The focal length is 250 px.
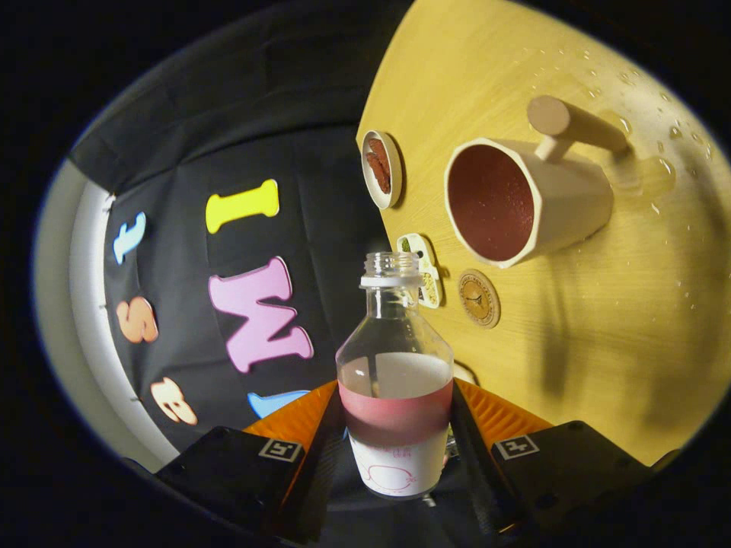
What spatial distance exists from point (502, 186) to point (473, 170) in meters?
0.027

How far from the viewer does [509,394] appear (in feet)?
0.973

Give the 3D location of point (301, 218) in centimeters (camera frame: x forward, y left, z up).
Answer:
(81.1, 21.9, 21.3)

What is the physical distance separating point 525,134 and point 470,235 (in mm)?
166

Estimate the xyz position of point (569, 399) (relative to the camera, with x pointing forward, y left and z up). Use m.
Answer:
(0.177, -0.227, -0.167)

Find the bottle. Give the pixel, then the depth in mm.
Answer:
(395, 373), 102 mm

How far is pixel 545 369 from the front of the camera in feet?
0.725

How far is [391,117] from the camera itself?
48.1cm

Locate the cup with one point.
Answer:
[528,199]

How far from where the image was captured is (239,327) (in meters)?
0.731

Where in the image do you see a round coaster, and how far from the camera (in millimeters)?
(479, 297), 339 millimeters

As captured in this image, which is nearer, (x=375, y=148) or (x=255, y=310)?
(x=375, y=148)

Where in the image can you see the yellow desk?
(630, 320)

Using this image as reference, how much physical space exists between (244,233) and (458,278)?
2.376 ft

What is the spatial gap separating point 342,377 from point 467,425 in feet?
0.213

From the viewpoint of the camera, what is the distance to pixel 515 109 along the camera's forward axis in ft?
0.573

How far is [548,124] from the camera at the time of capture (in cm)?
6.2

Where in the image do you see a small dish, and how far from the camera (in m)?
(381,169), 0.557 m

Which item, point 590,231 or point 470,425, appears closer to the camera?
point 470,425

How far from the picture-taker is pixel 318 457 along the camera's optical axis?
0.067m

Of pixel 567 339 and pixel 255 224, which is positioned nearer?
pixel 567 339

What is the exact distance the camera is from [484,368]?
0.359 m
